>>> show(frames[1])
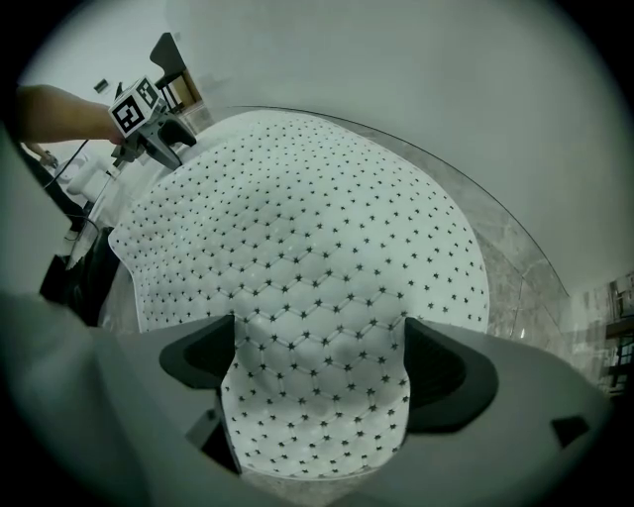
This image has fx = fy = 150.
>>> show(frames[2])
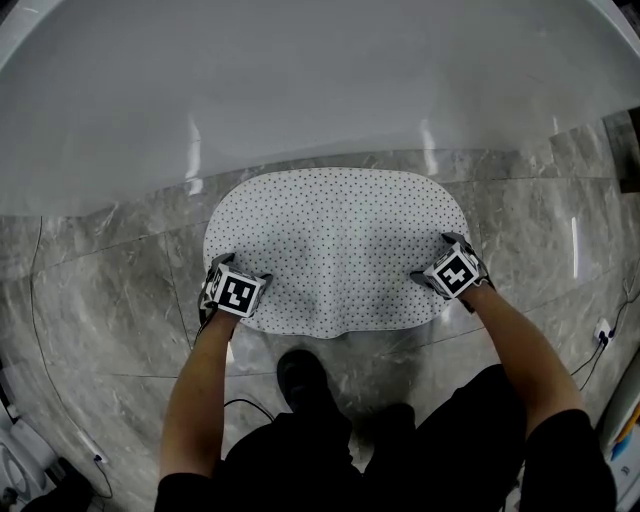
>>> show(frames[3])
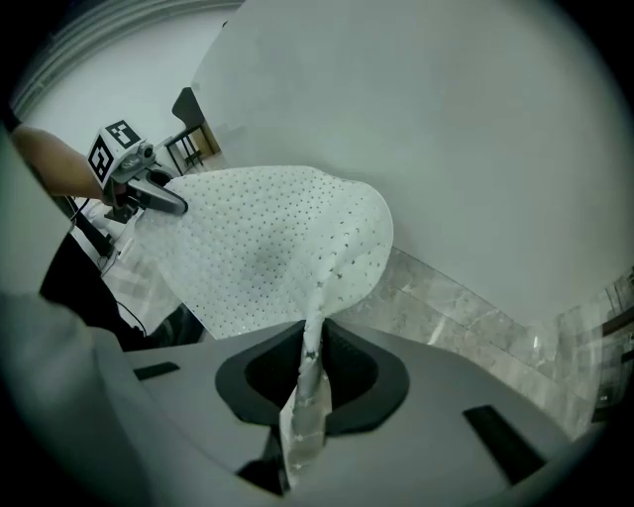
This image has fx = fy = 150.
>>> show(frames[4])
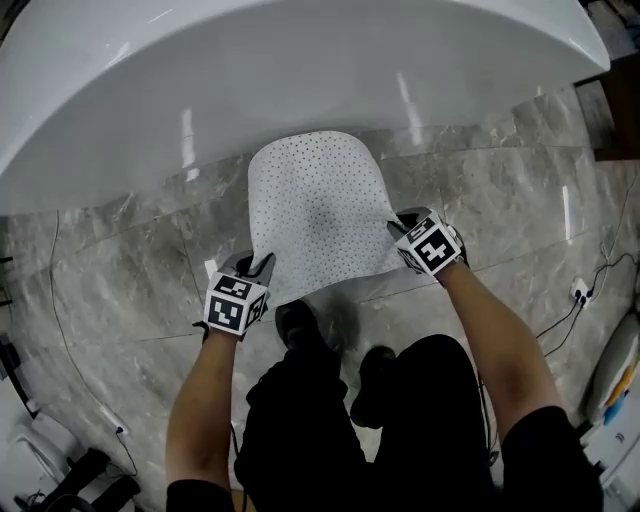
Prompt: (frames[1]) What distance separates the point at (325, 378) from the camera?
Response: About 80 millimetres

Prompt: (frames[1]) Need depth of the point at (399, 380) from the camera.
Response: About 94 millimetres

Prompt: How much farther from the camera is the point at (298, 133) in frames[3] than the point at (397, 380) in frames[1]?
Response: 204 millimetres

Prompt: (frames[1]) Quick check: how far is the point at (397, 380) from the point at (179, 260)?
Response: About 240 millimetres

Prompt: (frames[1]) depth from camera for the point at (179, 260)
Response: About 126 millimetres

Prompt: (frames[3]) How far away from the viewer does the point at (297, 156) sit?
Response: About 366 millimetres

